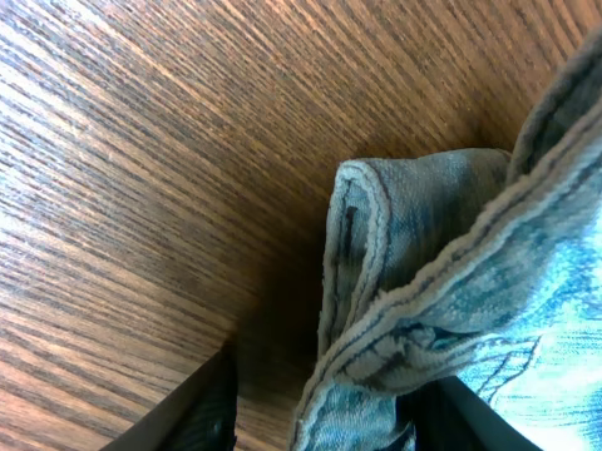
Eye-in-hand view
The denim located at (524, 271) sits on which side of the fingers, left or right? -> My answer: right.
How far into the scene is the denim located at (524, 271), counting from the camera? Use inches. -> Depth: 2.6 in.
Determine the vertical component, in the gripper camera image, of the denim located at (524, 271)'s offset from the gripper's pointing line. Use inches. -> Looks like 1.4 in up.
